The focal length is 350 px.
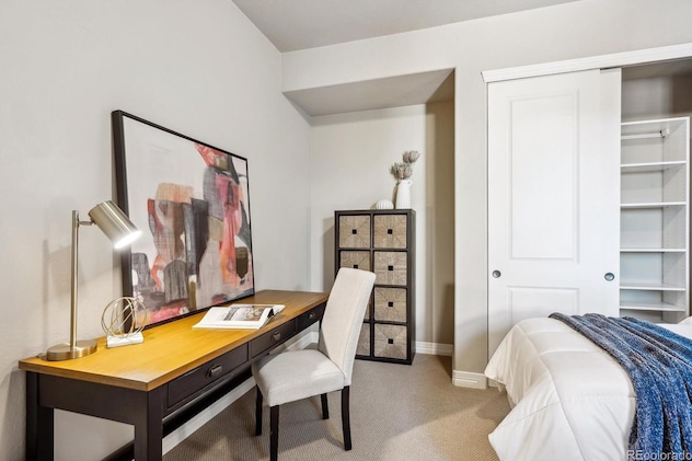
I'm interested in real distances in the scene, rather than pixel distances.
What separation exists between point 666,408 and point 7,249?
88.1 inches

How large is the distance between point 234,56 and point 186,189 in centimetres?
113

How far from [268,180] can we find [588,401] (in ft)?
8.00

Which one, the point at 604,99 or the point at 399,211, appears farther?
the point at 399,211

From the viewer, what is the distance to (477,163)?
2619mm

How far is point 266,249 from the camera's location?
281cm

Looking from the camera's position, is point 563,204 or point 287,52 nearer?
point 563,204

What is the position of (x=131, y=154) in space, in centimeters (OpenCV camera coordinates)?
(-98, -35, 159)

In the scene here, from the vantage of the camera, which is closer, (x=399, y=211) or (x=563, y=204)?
(x=563, y=204)

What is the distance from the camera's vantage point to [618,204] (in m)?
2.34

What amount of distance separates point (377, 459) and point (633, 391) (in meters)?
1.18

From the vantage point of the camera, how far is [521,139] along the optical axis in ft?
8.26

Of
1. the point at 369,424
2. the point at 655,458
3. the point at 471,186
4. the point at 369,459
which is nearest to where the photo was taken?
the point at 655,458

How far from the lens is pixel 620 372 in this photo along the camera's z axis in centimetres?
122

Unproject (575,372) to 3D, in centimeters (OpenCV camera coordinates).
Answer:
(83, 52, 125)

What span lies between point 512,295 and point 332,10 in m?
2.45

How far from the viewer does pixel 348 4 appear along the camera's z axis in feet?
8.03

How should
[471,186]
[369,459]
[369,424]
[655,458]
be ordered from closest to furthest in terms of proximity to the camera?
[655,458] < [369,459] < [369,424] < [471,186]

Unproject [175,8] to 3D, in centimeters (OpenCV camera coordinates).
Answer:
(-93, -122, 190)

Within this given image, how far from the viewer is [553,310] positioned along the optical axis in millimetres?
2456

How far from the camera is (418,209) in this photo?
3.40 metres

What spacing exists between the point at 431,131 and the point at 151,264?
2.69 metres

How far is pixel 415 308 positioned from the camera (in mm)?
3415
